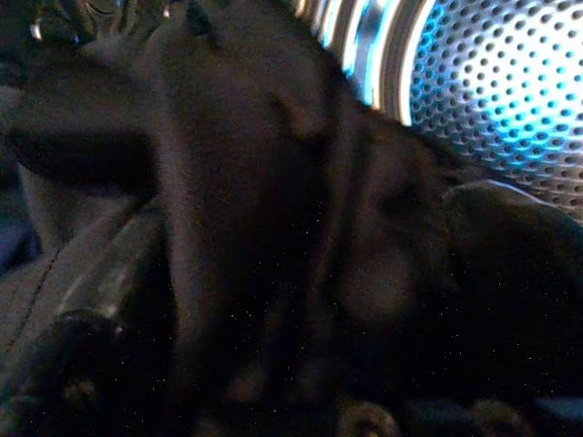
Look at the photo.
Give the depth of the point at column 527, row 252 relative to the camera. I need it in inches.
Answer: About 3.1 in.
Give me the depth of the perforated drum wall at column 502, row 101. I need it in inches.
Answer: Maybe 14.2 in.
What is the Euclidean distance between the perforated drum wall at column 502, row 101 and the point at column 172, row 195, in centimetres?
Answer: roughly 39.0 cm
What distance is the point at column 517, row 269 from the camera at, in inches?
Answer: Its depth is about 3.1 in.
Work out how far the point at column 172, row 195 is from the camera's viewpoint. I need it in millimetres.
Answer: 66 mm, roughly.
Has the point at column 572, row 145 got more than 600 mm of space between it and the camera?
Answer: Nope.
